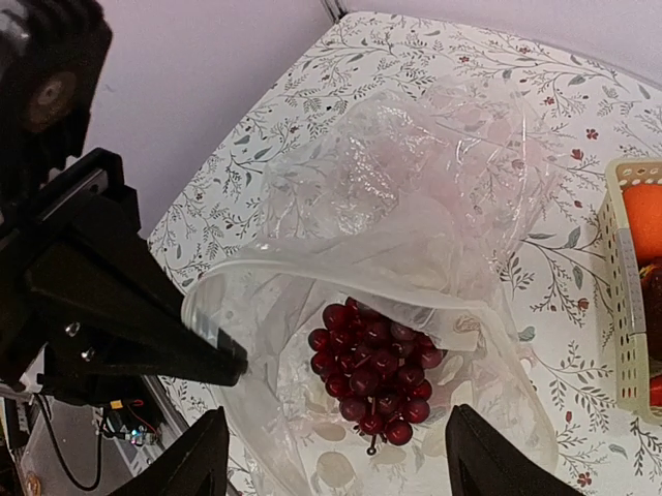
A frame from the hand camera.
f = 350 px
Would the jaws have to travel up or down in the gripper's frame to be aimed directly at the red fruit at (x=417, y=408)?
Down.
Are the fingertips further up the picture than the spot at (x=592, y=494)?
Yes.
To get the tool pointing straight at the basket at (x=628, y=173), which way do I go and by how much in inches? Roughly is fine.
Right 10 inches, up 2 inches.
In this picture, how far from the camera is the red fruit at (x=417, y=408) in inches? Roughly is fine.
Roughly 9 inches.
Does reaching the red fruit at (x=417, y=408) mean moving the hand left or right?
Right.
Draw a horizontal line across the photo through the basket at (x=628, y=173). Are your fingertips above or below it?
Below.
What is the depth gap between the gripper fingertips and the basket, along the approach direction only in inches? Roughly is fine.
Roughly 7 inches.
